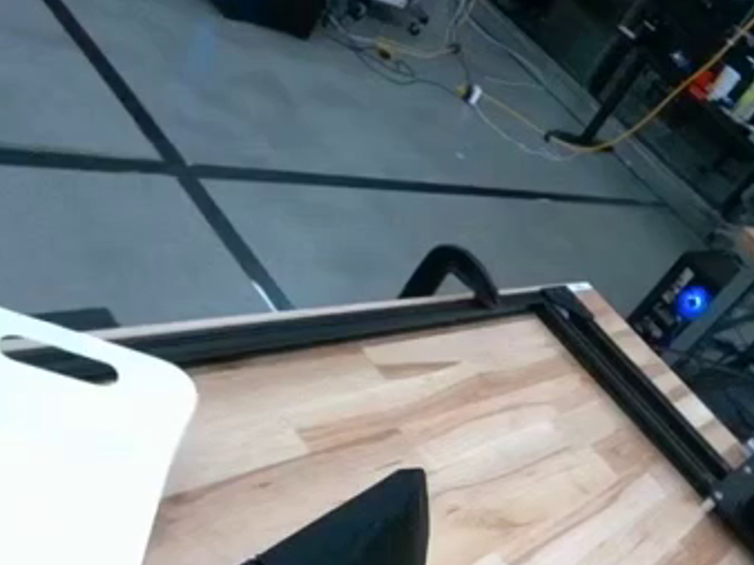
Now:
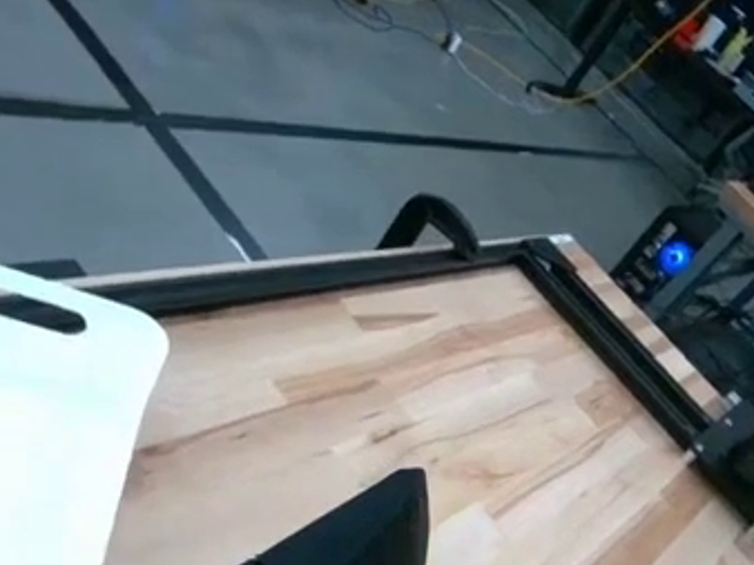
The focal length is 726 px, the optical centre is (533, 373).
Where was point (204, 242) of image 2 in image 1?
[231, 293]
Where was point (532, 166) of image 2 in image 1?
[550, 213]
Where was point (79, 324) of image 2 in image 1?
[110, 375]
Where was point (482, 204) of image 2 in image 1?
[505, 251]
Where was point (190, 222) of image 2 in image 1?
[218, 273]
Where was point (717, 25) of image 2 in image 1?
[731, 75]
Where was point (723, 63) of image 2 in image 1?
[738, 112]
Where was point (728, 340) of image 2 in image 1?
[746, 385]
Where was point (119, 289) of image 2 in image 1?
[148, 340]
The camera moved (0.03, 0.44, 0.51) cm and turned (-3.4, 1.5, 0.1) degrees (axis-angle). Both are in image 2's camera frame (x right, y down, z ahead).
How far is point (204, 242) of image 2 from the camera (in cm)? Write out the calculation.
Same point in image 1: (231, 293)
Lens distortion: small
Corrected for the turn = (231, 293) rotated by (3.4, -1.5, -0.1) degrees = (206, 248)
Parallax in y = 248 − 242 = 6 px, too small to triangulate
Depth by eye ≈ 189.8 cm
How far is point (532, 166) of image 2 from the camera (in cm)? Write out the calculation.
Same point in image 1: (550, 213)
Lens distortion: small
Corrected for the turn = (550, 213) rotated by (3.4, -1.5, -0.1) degrees = (531, 167)
Parallax in x = 531 − 532 = -1 px, too small to triangulate
Depth by eye ≈ 377.4 cm
